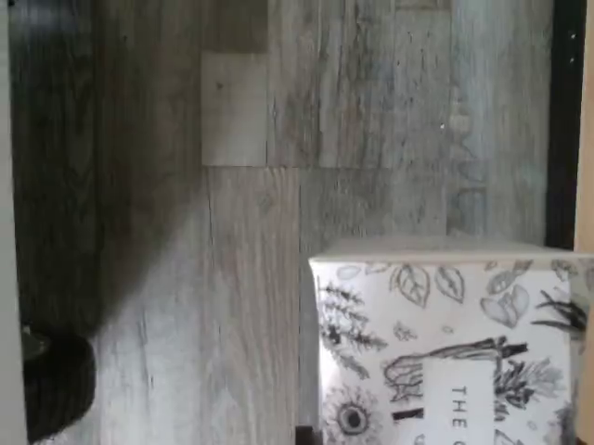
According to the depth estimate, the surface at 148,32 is 53.2 centimetres from the camera.
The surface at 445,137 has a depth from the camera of 53.8 centimetres.
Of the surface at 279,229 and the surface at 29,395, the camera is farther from the surface at 279,229.
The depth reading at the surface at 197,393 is 55.0 centimetres.
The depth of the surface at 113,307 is 54.5 centimetres.
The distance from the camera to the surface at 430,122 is 53.7 centimetres.
